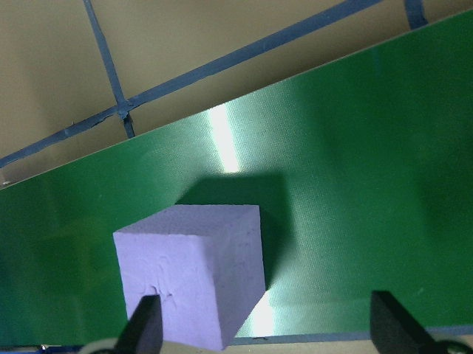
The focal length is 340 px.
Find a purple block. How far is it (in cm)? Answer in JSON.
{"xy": [196, 276], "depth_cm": 17.2}
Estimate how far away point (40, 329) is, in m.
0.32
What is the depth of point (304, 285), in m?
0.21
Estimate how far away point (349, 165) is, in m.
0.19
